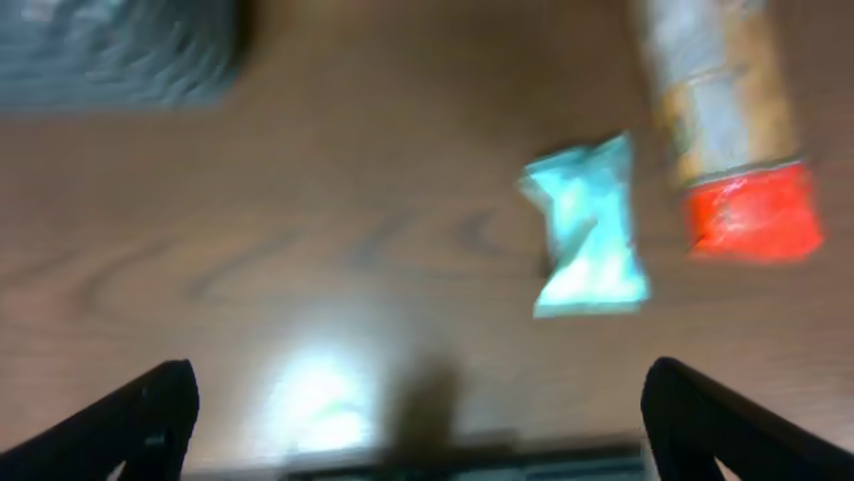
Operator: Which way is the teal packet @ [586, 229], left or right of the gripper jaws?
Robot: Right.
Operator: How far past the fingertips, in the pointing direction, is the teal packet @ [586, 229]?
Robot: 22 cm.
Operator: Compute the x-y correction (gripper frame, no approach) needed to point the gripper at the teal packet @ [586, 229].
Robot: Right 12 cm; down 6 cm.
